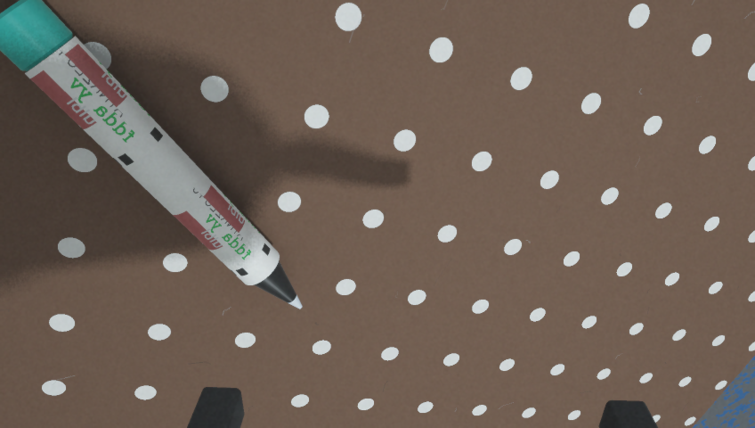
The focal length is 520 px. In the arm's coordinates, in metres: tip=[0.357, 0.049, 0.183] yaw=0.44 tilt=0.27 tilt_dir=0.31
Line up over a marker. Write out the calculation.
Marker: pixel (137, 143)
Going straight down, the gripper lands at: (338, 195)
Error right in the image ≈ -0.067 m
Error up in the image ≈ 0.036 m
Image right, in the arm's axes = (cos(yaw), sin(yaw)) = (cos(0.44), sin(0.44)) = (0.905, 0.426)
Image up, in the arm's axes = (-sin(yaw), cos(yaw)) = (-0.426, 0.905)
Move = error right × image right + error up × image up = -0.067 × (0.905, 0.426) + 0.036 × (-0.426, 0.905) = (-0.076, 0.004) m
Target = tip + move = (0.357, 0.049) + (-0.076, 0.004) = (0.281, 0.053) m
Distance to move = √((-0.076)² + 0.004²) = 0.076 m
Lined up already (within 0.02 m)? 0.076 ≥ 0.02, so no
